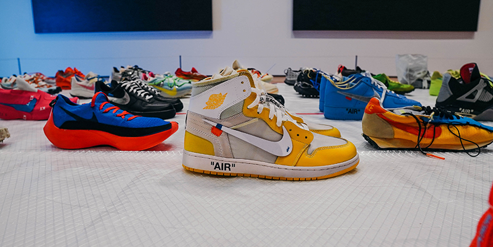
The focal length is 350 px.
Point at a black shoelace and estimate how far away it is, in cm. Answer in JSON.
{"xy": [448, 126], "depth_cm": 72.9}
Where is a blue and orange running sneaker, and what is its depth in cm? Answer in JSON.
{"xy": [103, 125], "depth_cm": 74.8}
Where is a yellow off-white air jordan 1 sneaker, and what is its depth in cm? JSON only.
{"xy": [256, 136], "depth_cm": 57.5}
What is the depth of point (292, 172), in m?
0.58
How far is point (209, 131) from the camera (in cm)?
57.9
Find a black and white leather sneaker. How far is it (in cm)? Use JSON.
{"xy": [135, 99], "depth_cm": 108.2}
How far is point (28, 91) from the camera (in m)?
1.09
